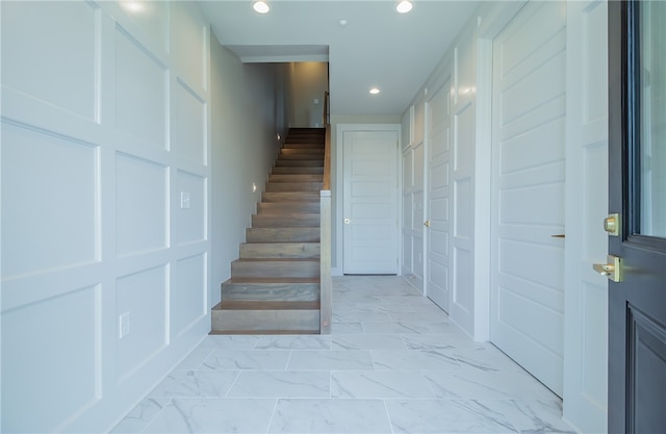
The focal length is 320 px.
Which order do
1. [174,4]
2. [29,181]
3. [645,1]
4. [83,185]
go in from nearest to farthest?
1. [645,1]
2. [29,181]
3. [83,185]
4. [174,4]

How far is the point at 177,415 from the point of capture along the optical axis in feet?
5.04

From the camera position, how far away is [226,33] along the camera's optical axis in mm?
2766

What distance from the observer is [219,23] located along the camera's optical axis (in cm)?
260

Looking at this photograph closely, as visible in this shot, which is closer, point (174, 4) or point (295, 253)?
point (174, 4)

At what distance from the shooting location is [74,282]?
1244 mm

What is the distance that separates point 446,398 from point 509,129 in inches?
67.3

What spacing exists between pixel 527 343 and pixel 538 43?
70.4 inches

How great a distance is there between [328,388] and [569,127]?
5.82ft

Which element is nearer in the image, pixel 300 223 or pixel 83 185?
pixel 83 185

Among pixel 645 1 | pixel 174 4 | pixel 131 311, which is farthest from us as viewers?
pixel 174 4

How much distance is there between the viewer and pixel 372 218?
5.10 m

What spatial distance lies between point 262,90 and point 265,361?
3.60 metres

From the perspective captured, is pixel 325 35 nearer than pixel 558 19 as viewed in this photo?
No

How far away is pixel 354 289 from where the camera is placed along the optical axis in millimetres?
4137

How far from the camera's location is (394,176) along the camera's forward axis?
5.10 meters

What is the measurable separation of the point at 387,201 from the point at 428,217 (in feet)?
4.87

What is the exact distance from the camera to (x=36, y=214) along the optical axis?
1.10 metres

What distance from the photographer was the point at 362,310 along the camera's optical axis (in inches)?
127

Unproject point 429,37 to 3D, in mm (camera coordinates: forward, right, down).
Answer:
(2744, 835, -1552)

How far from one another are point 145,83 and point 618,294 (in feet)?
7.41

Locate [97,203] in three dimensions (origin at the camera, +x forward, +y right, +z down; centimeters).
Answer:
(138, -102, -6)

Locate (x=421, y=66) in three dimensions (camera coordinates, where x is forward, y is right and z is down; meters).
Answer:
(3.29, 0.92, -1.57)
